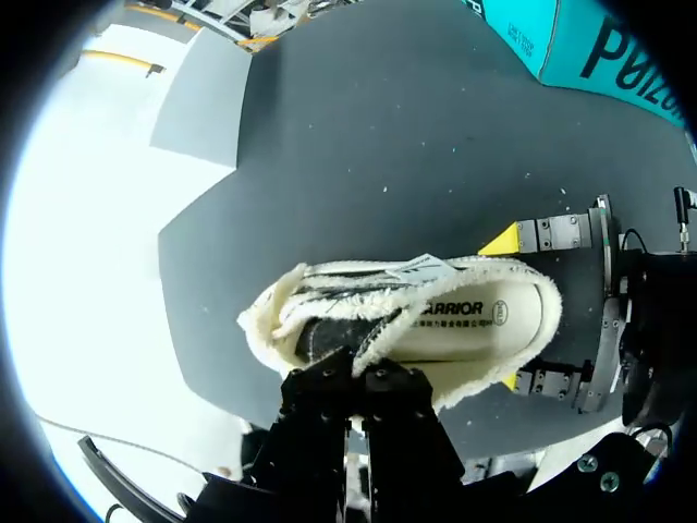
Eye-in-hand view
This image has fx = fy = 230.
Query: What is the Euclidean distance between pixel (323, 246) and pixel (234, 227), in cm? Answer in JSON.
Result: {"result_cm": 14.0}
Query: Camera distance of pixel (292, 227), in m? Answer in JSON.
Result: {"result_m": 0.230}
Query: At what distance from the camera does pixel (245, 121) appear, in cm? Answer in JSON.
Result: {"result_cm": 25.7}
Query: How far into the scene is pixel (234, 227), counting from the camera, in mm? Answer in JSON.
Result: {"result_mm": 264}
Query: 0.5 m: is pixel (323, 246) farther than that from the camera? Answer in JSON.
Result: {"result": false}
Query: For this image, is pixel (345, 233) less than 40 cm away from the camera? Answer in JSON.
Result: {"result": true}
